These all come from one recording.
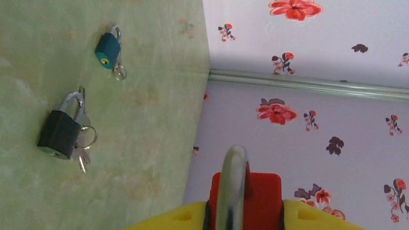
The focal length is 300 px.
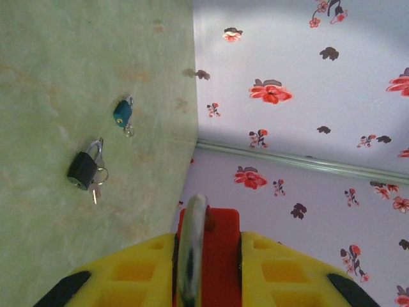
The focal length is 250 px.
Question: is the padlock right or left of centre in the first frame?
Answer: left

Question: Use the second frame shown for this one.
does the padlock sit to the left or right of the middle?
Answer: left

